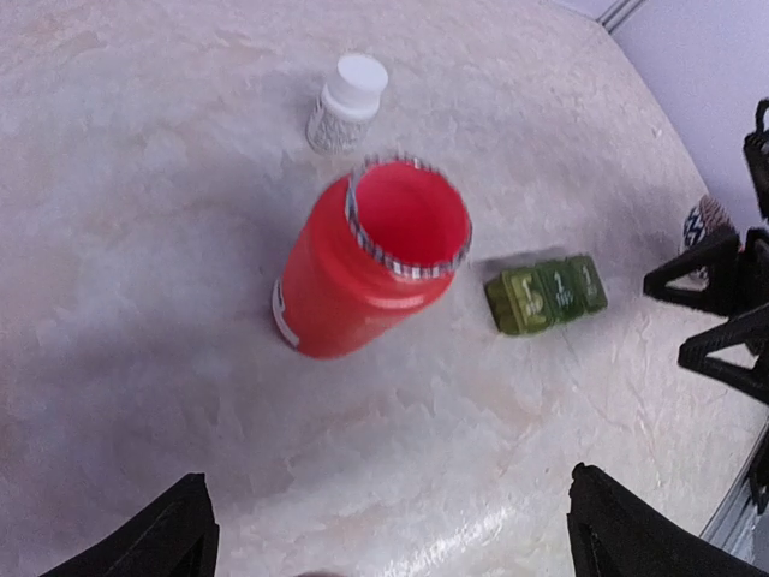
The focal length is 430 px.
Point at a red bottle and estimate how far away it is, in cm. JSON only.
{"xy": [406, 245], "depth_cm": 13.8}
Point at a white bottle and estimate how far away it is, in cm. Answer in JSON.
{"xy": [345, 111], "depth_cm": 21.3}
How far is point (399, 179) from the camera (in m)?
0.131
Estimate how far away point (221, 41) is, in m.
0.249
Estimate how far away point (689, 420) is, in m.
0.309
